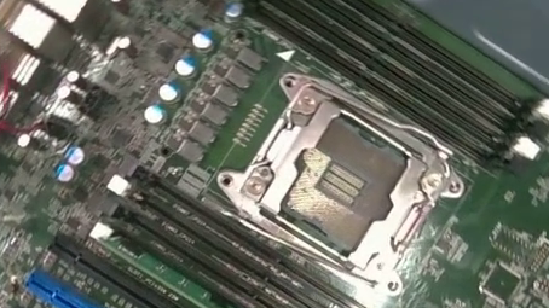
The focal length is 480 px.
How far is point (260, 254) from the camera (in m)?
0.227
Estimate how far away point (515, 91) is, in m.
0.231
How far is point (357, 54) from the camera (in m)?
0.227
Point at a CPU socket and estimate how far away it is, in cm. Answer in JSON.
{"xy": [344, 182], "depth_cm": 23.0}
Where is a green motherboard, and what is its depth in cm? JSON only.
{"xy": [495, 261], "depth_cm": 23.2}
